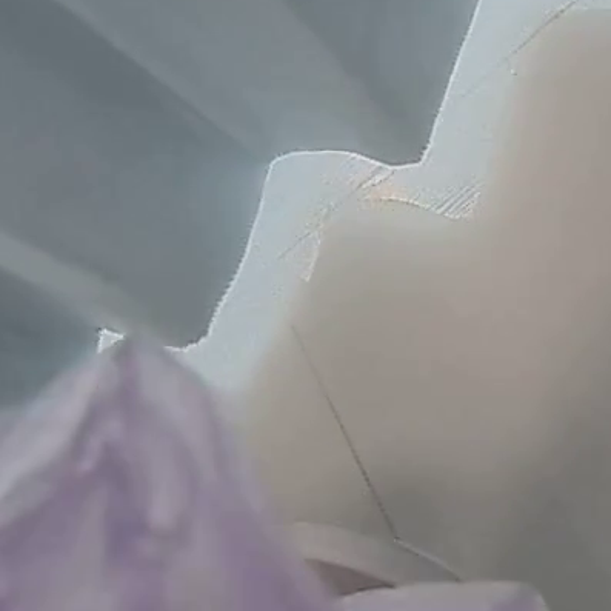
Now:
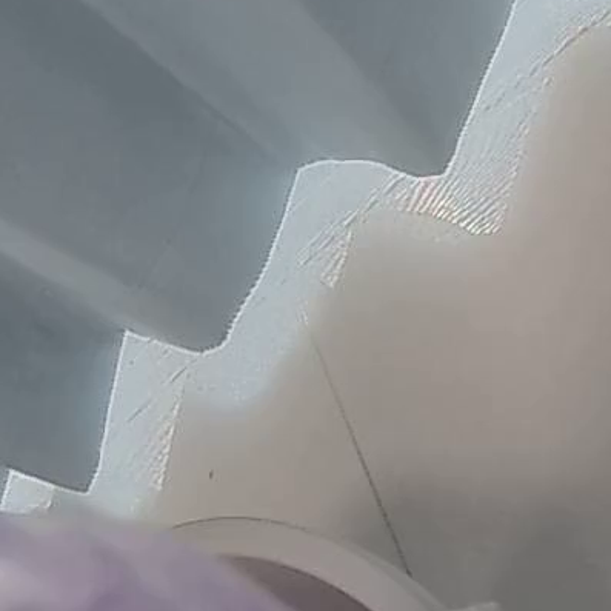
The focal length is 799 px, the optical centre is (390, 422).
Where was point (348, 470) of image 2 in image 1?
[336, 459]
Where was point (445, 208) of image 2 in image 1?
[421, 196]
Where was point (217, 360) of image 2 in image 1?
[199, 355]
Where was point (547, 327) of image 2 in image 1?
[528, 311]
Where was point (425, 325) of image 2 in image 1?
[406, 313]
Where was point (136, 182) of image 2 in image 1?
[112, 180]
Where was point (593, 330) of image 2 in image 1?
[574, 313]
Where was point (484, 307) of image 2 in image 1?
[464, 293]
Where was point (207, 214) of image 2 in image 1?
[183, 210]
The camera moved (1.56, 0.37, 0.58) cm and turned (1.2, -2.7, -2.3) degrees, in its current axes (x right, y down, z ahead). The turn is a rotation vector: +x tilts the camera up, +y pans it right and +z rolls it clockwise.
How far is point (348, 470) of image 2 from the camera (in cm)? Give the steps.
In image 1: (336, 459)
Lens distortion: small
Corrected for the turn = (336, 459) rotated by (-1.2, 2.7, 2.3) degrees = (372, 474)
Parallax in x = 372 - 348 = 24 px
Pixels from centre = 372 - 390 = -18 px
Depth = (focal length · move right - pixels from centre · move ahead) / parallax = (799 · 1.56 - (-18) · 0.58) / 24 = (1246.44 - (-10.44)) / 24 = 1256.88 / 24 = 52.4 cm
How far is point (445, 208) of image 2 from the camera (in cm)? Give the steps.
In image 1: (421, 196)
Lens distortion: small
Corrected for the turn = (421, 196) rotated by (-1.2, 2.7, 2.3) degrees = (467, 215)
Parallax in x = 467 - 445 = 22 px
Pixels from centre = 467 - 390 = 77 px
Depth = (focal length · move right - pixels from centre · move ahead) / parallax = (799 · 1.56 - 77 · 0.58) / 22 = (1246.44 - 44.66) / 22 = 1201.78 / 22 = 54.6 cm
